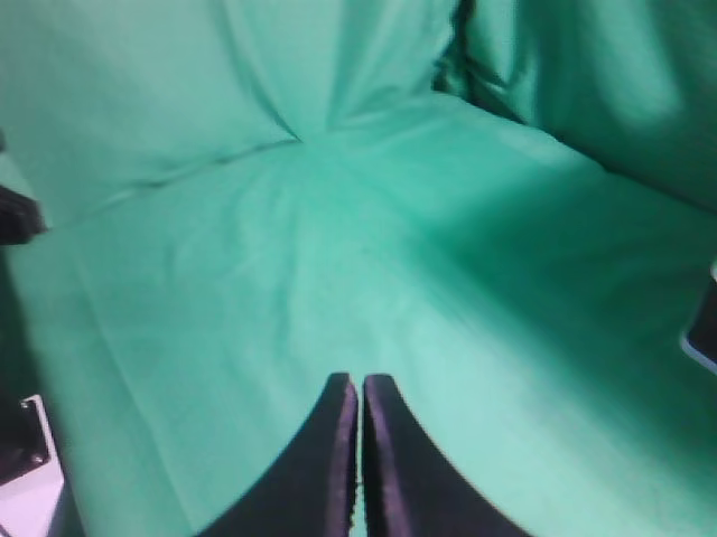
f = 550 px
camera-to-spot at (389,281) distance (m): 0.658
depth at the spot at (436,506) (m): 0.070
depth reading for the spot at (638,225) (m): 0.695
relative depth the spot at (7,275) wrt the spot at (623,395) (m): 0.219
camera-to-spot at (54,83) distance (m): 0.692
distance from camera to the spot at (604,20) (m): 0.703
